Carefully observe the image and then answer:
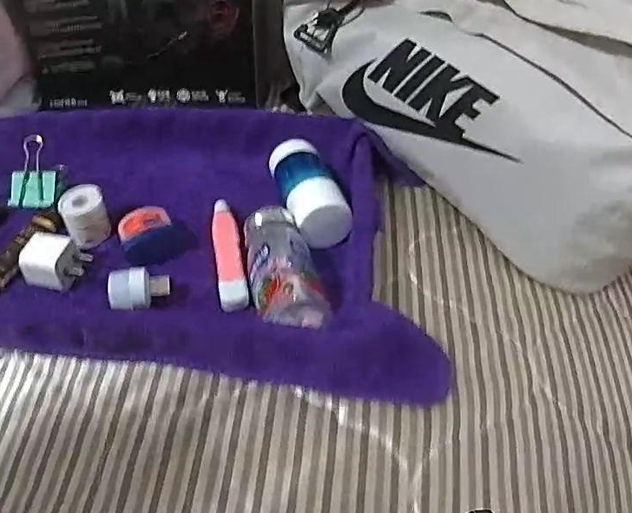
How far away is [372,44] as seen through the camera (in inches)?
14.03

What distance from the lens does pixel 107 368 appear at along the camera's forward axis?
26.9 cm

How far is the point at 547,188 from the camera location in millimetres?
293

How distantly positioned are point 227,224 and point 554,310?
21.6cm

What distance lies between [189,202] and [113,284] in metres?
0.102

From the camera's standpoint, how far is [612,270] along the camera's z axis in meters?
0.310

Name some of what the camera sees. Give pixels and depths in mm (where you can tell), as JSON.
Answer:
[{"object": "clear bottle", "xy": [287, 267]}, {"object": "pink tube", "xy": [228, 254], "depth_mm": 312}, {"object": "grey Nike bag", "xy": [543, 98], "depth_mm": 280}, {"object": "white charger", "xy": [50, 260], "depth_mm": 287}, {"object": "purple towel", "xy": [75, 341], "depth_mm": 261}, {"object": "blue-and-white bottle", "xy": [306, 185], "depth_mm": 328}]

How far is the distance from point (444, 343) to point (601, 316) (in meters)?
0.124

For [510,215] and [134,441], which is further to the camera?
[510,215]

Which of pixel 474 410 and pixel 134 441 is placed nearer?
pixel 134 441

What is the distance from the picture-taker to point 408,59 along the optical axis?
0.337 meters

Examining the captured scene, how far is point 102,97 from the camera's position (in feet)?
1.491

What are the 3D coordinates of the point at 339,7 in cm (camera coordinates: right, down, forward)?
(2.5, -19.6, 38.8)

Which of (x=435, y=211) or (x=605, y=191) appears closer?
(x=605, y=191)

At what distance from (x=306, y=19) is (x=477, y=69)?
0.160 meters

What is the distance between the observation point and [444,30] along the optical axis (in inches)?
12.85

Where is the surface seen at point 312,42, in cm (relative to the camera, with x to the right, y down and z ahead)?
(0.2, -16.7, 39.4)

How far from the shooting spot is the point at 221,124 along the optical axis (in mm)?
397
